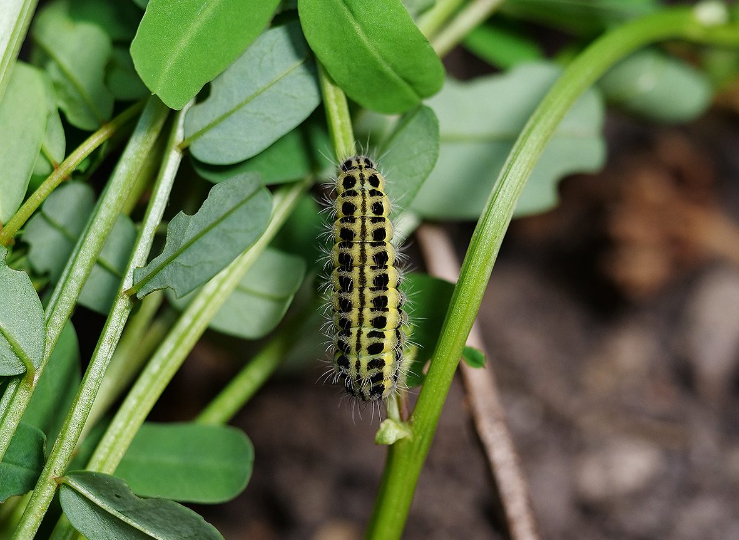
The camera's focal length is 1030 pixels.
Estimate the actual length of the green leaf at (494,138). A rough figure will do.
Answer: 0.02 meters.
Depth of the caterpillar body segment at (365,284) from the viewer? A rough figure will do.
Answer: 0.08 meters.
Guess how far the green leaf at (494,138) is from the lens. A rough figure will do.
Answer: 0.10 meters.
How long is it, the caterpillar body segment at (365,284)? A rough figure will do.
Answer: 0.02 meters.
